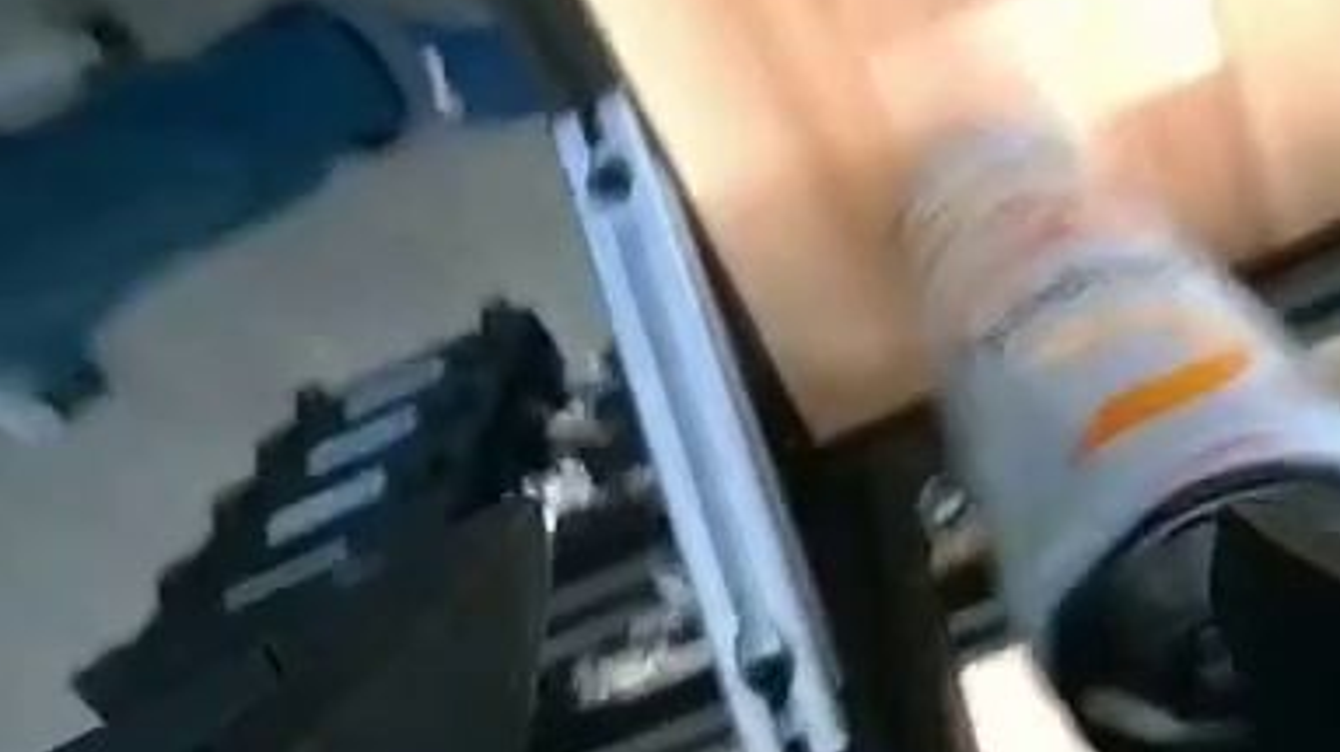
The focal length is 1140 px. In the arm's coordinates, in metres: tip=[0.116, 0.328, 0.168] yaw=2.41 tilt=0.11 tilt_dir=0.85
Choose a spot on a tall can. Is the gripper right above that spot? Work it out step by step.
Tall can: pixel (1142, 407)
Spot straight below the gripper: (847, 92)
Gap right in the image ≈ 0.034 m
Gap up in the image ≈ -0.007 m
Image right, in the arm's axes = (cos(yaw), sin(yaw)) = (cos(2.41), sin(2.41)) = (-0.744, 0.668)
Image up, in the arm's axes = (-sin(yaw), cos(yaw)) = (-0.668, -0.744)
Move = gap right × image right + gap up × image up = 0.034 × (-0.744, 0.668) + (-0.007) × (-0.668, -0.744) = (-0.021, 0.028) m
Target = tip + move = (0.116, 0.328) + (-0.021, 0.028) = (0.095, 0.356) m
Length of the move = √((-0.021)² + 0.028²) = 0.035 m
Lined up (within 0.02 m)? 0.035 ≥ 0.02, so no
